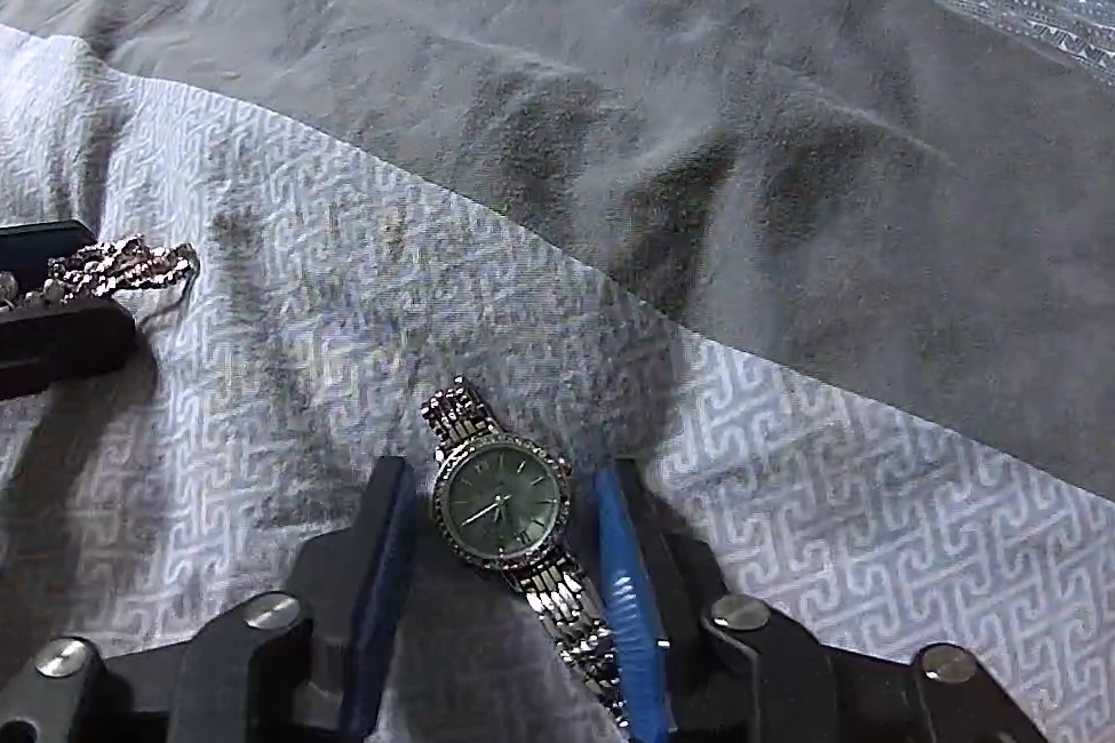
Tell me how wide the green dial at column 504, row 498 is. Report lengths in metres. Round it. 0.02 metres
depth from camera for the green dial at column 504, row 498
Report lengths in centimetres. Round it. 11 centimetres
